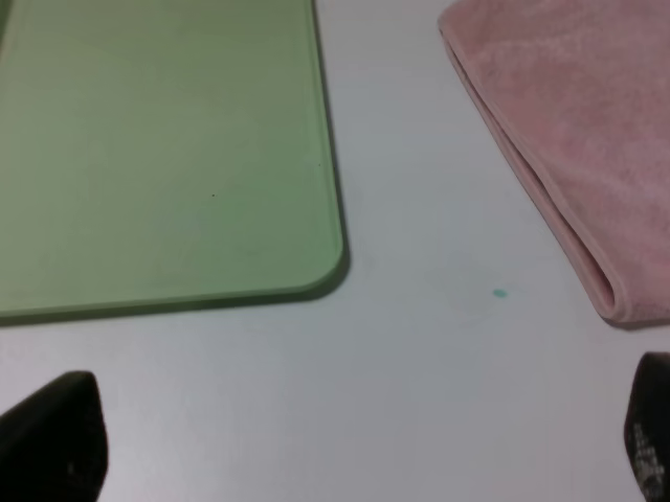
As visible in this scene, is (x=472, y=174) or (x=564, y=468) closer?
(x=564, y=468)

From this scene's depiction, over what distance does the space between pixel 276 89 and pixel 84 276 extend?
0.200m

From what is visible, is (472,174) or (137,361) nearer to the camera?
(137,361)

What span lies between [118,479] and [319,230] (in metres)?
0.188

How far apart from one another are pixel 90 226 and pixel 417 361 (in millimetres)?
228

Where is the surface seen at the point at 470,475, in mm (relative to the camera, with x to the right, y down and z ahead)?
(69, 117, 338)

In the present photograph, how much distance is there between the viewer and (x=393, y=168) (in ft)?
1.478

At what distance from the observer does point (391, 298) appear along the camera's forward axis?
0.394 meters

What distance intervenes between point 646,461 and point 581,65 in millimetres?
448

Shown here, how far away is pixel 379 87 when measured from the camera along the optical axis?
495 mm

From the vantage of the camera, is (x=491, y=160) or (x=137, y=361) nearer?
(x=137, y=361)

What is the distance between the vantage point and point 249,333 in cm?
38.2

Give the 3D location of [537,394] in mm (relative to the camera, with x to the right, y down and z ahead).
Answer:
(112, 79, 363)

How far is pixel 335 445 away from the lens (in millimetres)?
346

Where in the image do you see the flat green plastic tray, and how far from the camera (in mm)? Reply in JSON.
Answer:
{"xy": [158, 157], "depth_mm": 450}

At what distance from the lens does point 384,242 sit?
1.368 ft

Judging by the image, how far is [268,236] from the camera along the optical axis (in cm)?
41.5

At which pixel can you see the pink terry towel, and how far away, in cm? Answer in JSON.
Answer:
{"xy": [586, 126], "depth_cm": 45.0}

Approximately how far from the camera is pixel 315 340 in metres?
0.379
